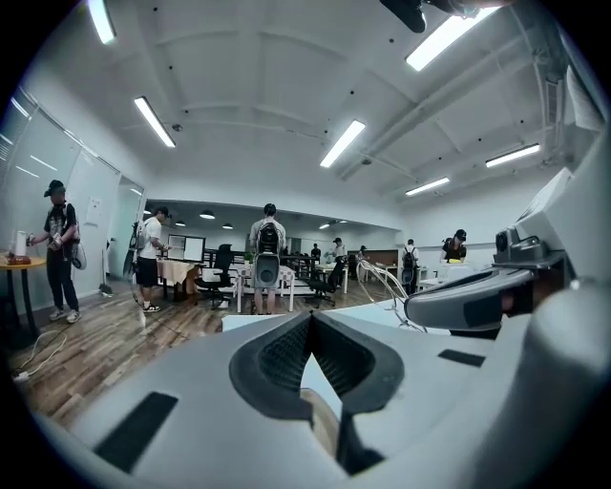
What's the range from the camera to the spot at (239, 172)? Roughly 306.9 cm.
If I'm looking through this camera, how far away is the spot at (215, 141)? Roughly 265.9 cm.
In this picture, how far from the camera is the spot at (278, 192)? Roughly 335.5 cm.
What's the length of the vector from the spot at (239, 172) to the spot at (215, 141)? Roughly 98.4 cm.
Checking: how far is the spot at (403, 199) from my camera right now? Roughly 447.3 cm.
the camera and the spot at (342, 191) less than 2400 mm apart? No.
